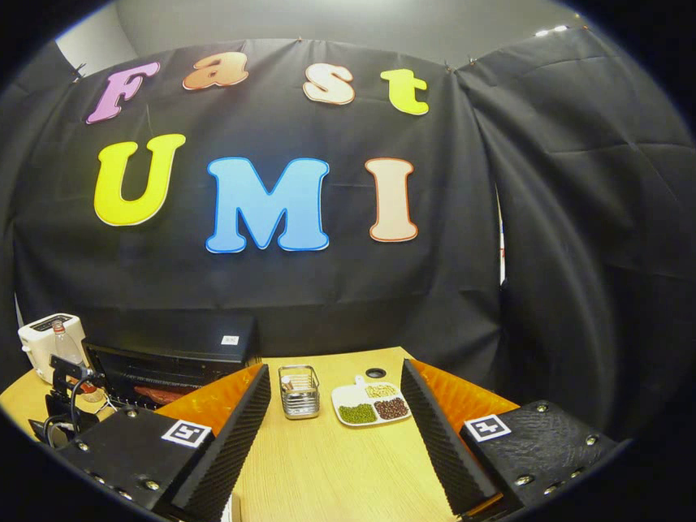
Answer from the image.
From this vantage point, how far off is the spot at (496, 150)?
Roughly 72.6 cm.
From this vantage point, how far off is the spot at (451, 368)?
Roughly 78.9 cm.
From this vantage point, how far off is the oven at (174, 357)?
Roughly 30.2 cm.
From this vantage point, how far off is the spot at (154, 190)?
Roughly 54.7 cm.
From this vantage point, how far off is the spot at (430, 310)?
Roughly 79.4 cm.
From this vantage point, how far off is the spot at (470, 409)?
Roughly 8.4 cm.
